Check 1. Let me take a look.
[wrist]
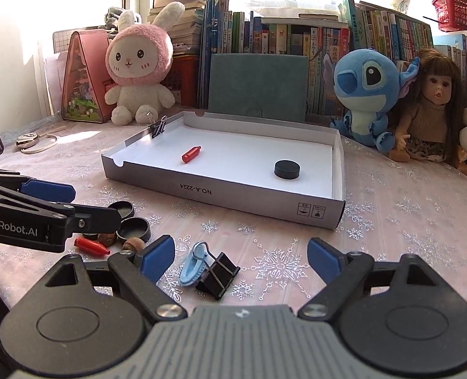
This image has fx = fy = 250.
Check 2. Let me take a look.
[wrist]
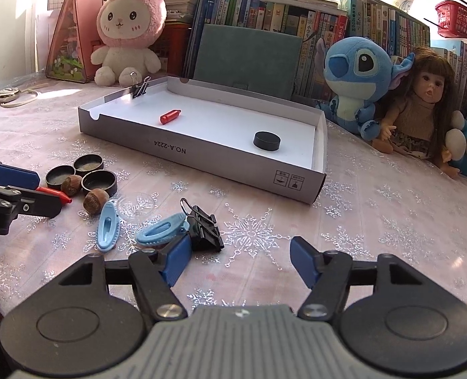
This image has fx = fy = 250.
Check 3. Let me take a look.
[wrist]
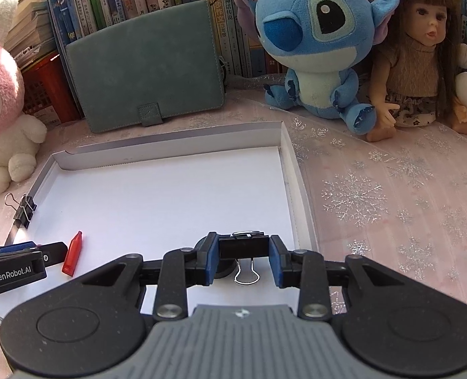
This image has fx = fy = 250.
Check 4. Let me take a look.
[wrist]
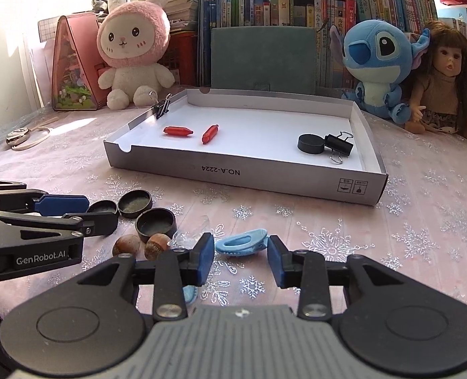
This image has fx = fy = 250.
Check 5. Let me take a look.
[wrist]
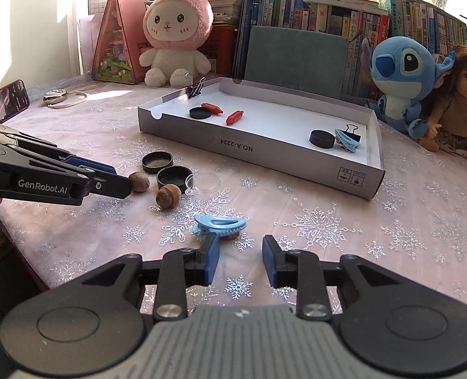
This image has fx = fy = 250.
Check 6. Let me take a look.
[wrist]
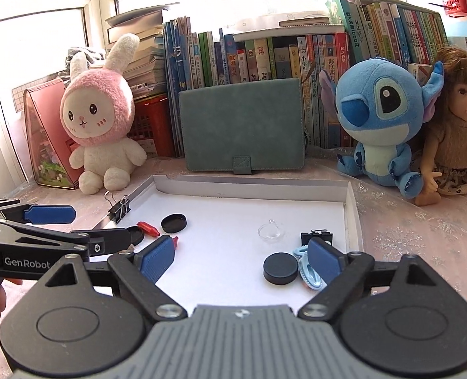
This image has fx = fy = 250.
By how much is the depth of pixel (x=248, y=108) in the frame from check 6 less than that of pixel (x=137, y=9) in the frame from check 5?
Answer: 97 mm
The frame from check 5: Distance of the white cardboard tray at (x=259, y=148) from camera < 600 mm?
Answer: Yes
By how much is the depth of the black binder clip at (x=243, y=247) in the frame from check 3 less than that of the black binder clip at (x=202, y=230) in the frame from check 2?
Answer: 23 mm
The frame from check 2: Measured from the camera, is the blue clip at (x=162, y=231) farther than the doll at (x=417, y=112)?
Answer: No
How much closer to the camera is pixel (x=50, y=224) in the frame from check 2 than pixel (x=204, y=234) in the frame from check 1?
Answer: 72 mm
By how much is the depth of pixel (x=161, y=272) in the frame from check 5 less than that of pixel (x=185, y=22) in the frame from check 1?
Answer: 415 mm
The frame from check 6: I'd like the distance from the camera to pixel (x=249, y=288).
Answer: Approximately 223 mm
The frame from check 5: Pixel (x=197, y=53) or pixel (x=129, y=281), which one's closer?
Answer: Pixel (x=129, y=281)
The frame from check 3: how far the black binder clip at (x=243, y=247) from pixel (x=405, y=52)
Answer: Approximately 299 mm
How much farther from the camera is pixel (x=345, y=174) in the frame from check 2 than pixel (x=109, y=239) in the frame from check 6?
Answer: 117 mm
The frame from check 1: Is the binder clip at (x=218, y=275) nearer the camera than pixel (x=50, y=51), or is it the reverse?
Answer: The binder clip at (x=218, y=275)
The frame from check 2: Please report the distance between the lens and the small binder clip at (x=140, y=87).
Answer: Approximately 365 mm
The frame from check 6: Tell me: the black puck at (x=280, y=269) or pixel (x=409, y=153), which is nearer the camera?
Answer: The black puck at (x=280, y=269)
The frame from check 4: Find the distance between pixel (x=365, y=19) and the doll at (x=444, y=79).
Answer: Approximately 228 mm
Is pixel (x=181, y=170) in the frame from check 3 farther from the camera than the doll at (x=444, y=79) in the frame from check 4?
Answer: No
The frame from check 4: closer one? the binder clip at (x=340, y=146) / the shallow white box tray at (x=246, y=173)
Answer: The shallow white box tray
